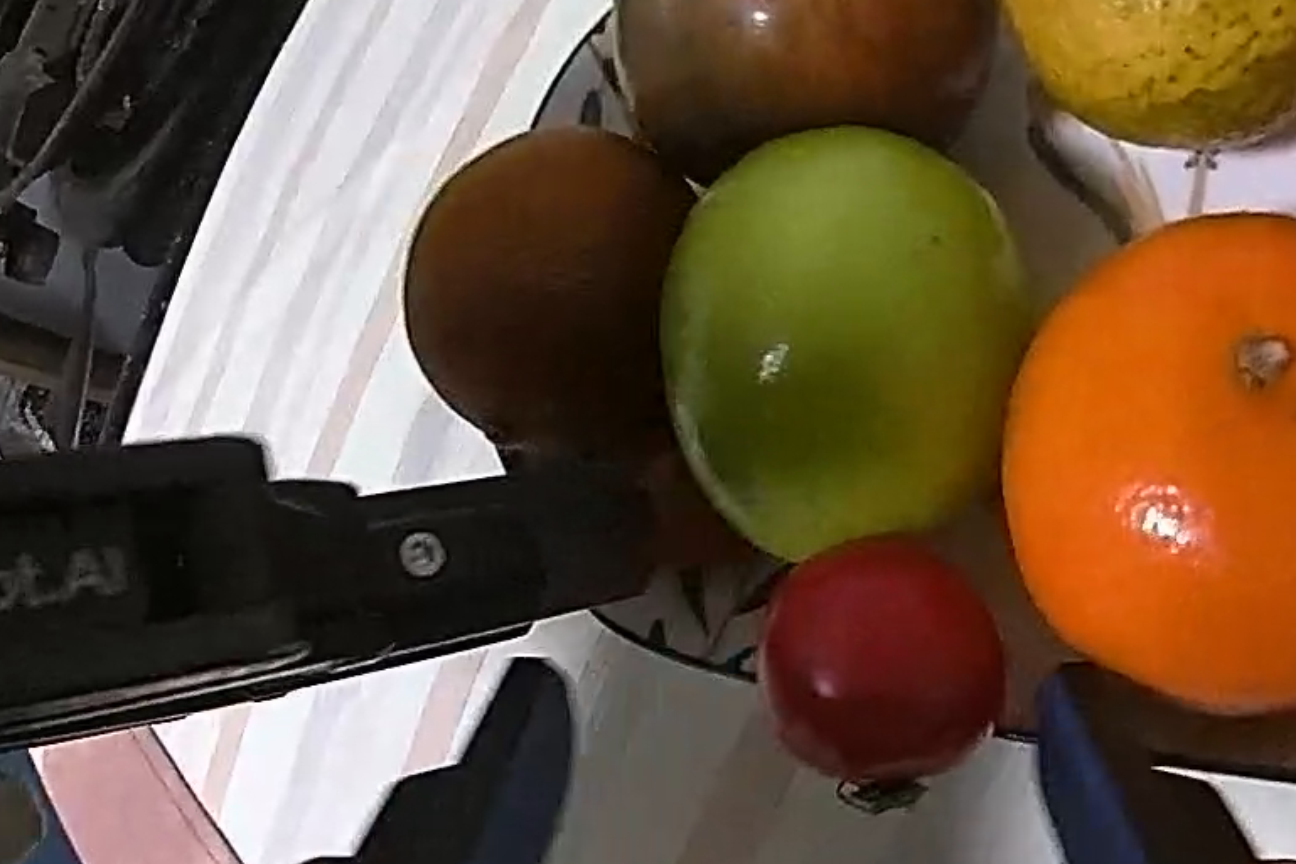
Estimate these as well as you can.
Prompt: Is the gripper opening of 1 cm too narrow to fit around the small round red cherry tomato @ (877,644)? Write 1 for yes and 0 for no.
Response: 1

Prompt: Without touching the camera, which way should the small round red cherry tomato @ (877,644) be moved sideways so that it's centred horizontally in the frame?
Response: Left

